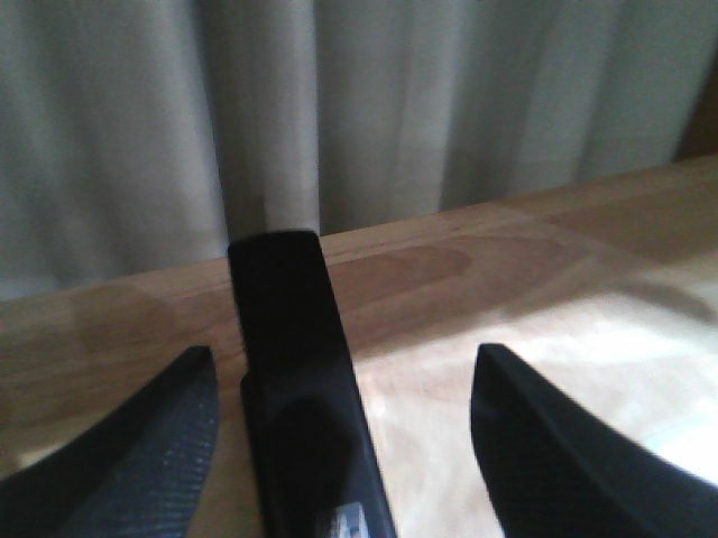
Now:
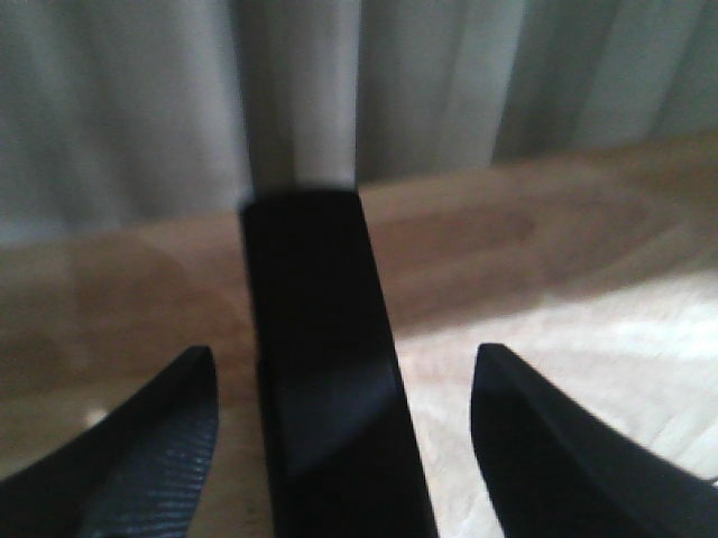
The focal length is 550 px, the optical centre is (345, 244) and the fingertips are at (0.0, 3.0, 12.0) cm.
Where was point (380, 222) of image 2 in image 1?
[338, 262]
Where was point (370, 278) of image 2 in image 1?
[330, 301]
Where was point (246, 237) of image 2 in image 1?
[230, 268]
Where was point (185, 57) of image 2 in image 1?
[167, 129]
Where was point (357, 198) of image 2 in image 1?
[316, 240]
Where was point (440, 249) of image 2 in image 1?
[390, 283]
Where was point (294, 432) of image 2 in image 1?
[275, 418]
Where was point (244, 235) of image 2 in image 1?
[229, 267]
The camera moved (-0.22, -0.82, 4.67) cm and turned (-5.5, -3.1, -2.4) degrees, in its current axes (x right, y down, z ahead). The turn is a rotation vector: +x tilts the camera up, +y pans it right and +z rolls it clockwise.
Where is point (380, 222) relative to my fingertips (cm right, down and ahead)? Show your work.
In image 1: (338, 262)
Lens distortion: small, but the parallax is too slight for a reliable depth
Depth by eye ≈ 26.9 cm
Right of the camera = (x - centre x) * depth / focal length = (380 - 345) * 26.9 / 550 = 1.7 cm
Down from the camera = (y - centre y) * depth / focal length = (222 - 244) * 26.9 / 550 = -1.1 cm
From the fingertips = (right, down, depth) - fingertips = (1.7, -1.1, 26.9) - (0.0, 3.0, 12.0) = (1.7, -4.1, 14.9) cm
Would closing now pinch that exact spot? no
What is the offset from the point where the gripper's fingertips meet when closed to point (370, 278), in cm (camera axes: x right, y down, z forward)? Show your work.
In image 1: (330, 301)
Lens distortion: small
With the camera's turn undone = (330, 301) rotated by (5.5, 3.1, 2.4) degrees = (359, 248)
Disparity in y = 248 - 278 = -30 px
Pixels from centre = 248 - 244 = 4 px
Depth = (focal length * move down - pixels from centre * move ahead) / disparity = (550 * (-0.82) - 4 * 4.67) / (-30) = (-451 - 18.68) / (-30) = -469.68 / (-30) = 15.7 cm
Right of the camera = (x - centre x) * depth / focal length = (370 - 345) * 15.7 / 550 = 0.7 cm
Down from the camera = (y - centre y) * depth / focal length = (278 - 244) * 15.7 / 550 = 1.0 cm
From the fingertips = (right, down, depth) - fingertips = (0.7, 1.0, 15.7) - (0.0, 3.0, 12.0) = (0.7, -2.0, 3.7) cm
Would closing now pinch that exact spot? no
